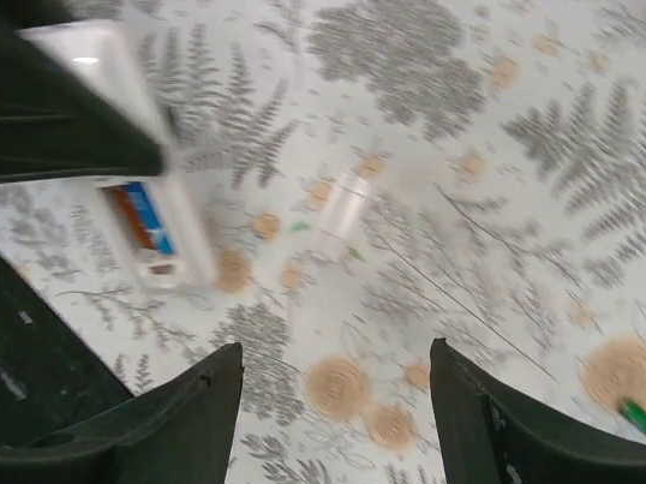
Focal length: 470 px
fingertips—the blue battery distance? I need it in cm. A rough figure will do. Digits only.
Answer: 12
